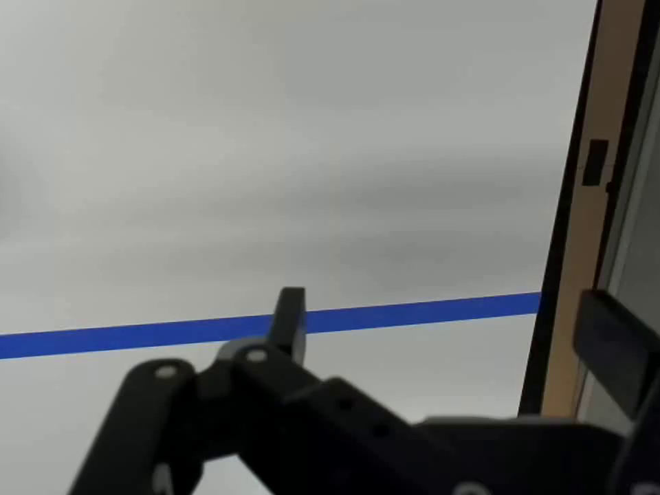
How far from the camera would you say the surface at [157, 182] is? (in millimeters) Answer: Roughly 387 millimeters
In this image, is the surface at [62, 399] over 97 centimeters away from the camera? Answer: No
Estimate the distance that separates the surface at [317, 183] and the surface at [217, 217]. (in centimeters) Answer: Roughly 8.5 centimeters
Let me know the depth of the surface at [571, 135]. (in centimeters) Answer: Roughly 41.5 centimeters
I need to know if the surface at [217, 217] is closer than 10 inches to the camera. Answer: No
